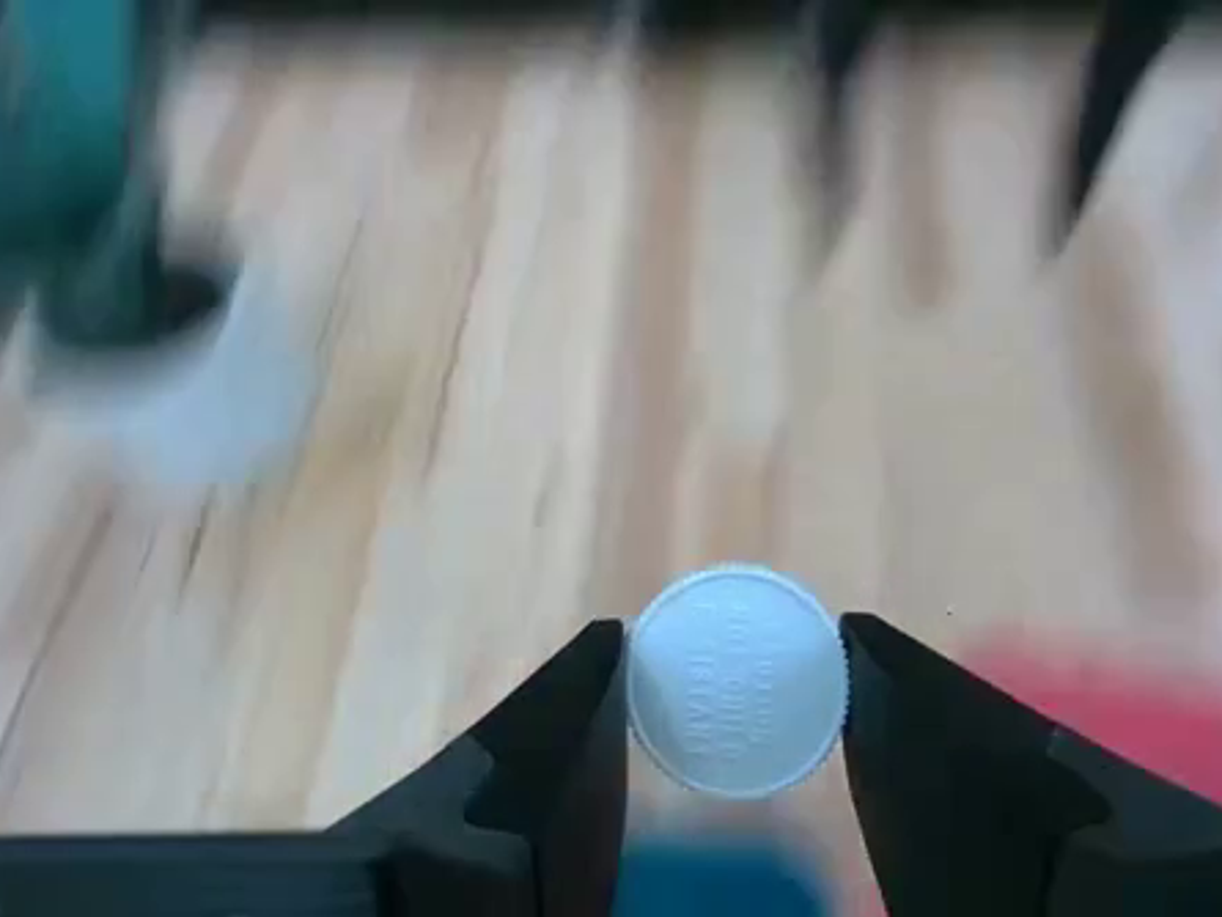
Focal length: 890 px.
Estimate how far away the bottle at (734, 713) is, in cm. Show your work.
Actual size ≈ 2.7 cm
Endpoints: (734, 564), (734, 800)
Apparent size = 800 - 564 = 236 px
Distance = focal length * actual size / apparent size = 890 * 2.7 / 236 = 10.2 cm
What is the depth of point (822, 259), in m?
0.465
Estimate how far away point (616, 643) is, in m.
0.098
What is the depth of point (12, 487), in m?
0.413
